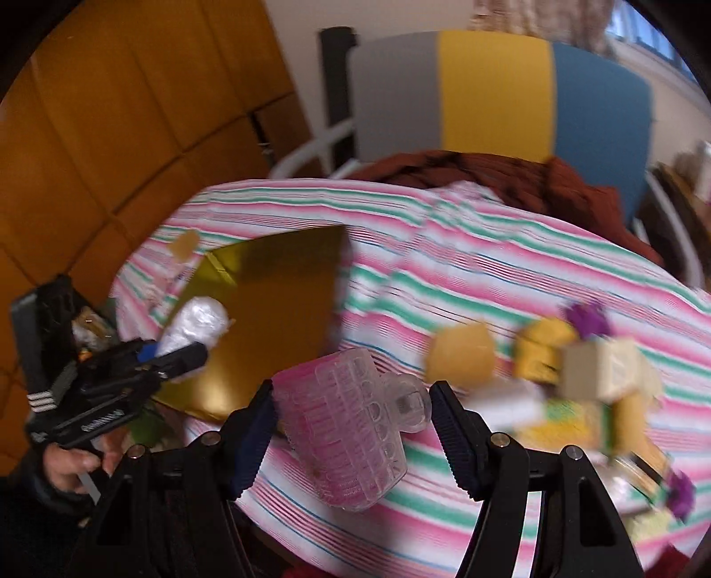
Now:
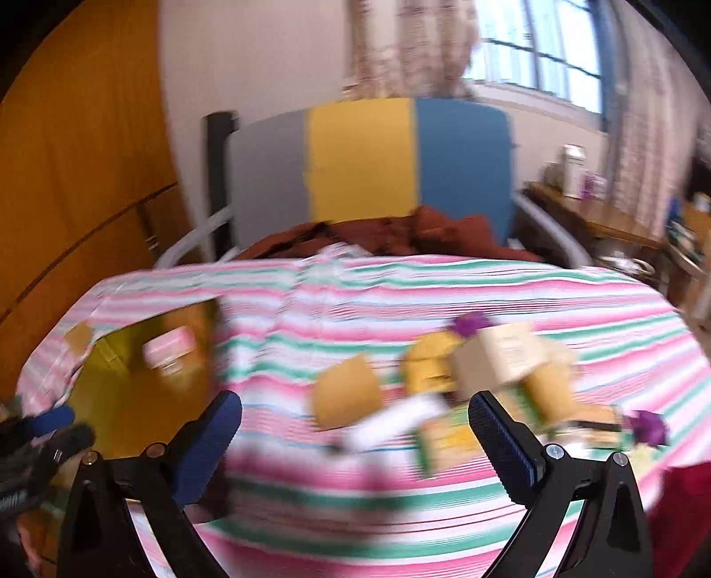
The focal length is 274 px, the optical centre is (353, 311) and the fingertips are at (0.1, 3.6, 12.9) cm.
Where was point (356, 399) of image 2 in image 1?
[469, 364]
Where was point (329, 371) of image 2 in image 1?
[449, 329]
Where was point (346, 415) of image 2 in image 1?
[457, 378]
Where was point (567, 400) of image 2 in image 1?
[638, 433]
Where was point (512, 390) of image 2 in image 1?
[602, 405]
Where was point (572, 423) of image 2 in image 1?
[632, 457]
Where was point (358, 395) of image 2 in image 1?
[472, 361]
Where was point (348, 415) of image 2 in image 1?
[458, 378]
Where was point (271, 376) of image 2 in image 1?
[390, 318]
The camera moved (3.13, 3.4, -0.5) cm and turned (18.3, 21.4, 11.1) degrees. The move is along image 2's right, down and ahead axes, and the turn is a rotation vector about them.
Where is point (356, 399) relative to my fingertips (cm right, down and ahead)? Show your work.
In image 1: (469, 364)
Lens distortion: small
With the camera's turn undone = (469, 364) rotated by (-18.3, -21.4, -11.1) degrees = (383, 440)
Disparity in y = 440 - 399 = 41 px
Pixels from centre = 440 - 311 = 129 px
Depth = (focal length · move down - pixels from centre · move ahead) / disparity = (274 · 3.4 - 129 · (-0.5)) / 41 = (931.6 - (-64.5)) / 41 = 996.1 / 41 = 24.3 cm
Right of the camera ≈ 0.2 cm
Down from the camera ≈ 8.0 cm
From the fingertips = (right, down, depth) - fingertips = (0.2, 8.0, 24.3) - (0.1, 3.6, 12.9) = (0.1, 4.4, 11.4) cm
Between the fingers? no
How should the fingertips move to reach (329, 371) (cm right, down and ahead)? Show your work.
In image 1: (449, 329)
Lens distortion: small
With the camera's turn undone = (449, 329) rotated by (-18.3, -21.4, -11.1) degrees = (356, 409)
Disparity in y = 409 - 371 = 38 px
Pixels from centre = 409 - 311 = 98 px
Depth = (focal length · move down - pixels from centre · move ahead) / disparity = (274 · 3.4 - 98 · (-0.5)) / 38 = (931.6 - (-49)) / 38 = 980.6 / 38 = 25.8 cm
Right of the camera = (x - centre x) · depth / focal length = (329 - 353) · 25.8 / 274 = -2.3 cm
Down from the camera = (y - centre y) · depth / focal length = (371 - 311) · 25.8 / 274 = 5.6 cm
From the fingertips = (right, down, depth) - fingertips = (-2.3, 5.6, 25.8) - (0.1, 3.6, 12.9) = (-2.4, 2.0, 12.9) cm
Between the fingers? no
